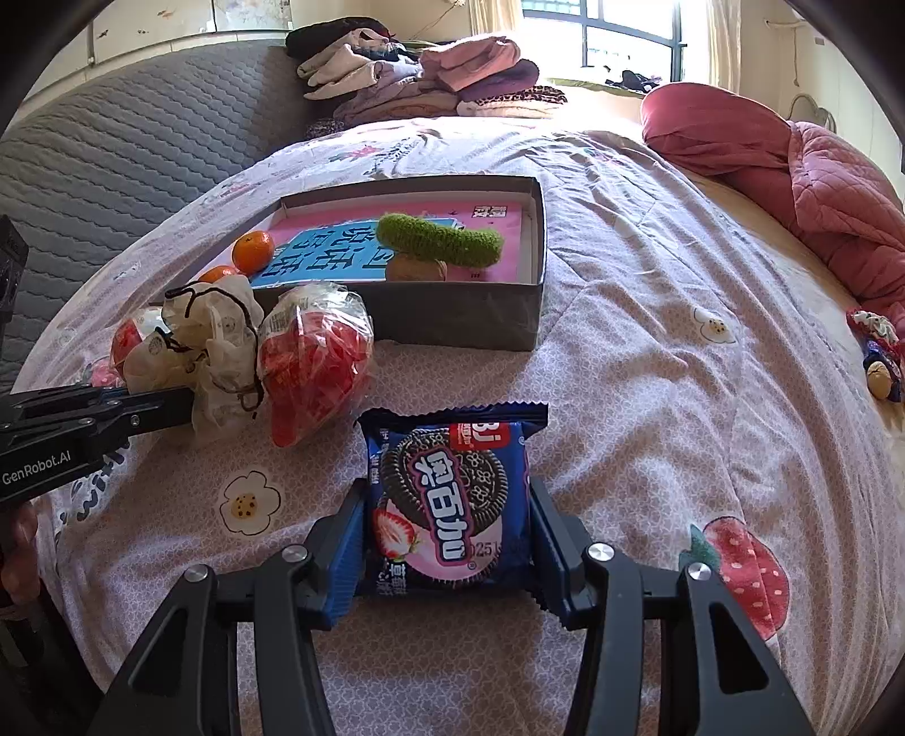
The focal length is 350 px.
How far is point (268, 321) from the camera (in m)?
0.12
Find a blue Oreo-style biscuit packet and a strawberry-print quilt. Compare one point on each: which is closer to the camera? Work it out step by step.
Blue Oreo-style biscuit packet: pixel (447, 476), depth ≈ 10.4 cm
Strawberry-print quilt: pixel (718, 428), depth ≈ 12.8 cm
Comparison: 10.4 < 12.8
Closer: blue Oreo-style biscuit packet
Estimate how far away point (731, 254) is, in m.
0.23
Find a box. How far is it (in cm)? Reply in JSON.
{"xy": [491, 315], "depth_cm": 16.2}
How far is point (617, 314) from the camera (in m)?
0.18
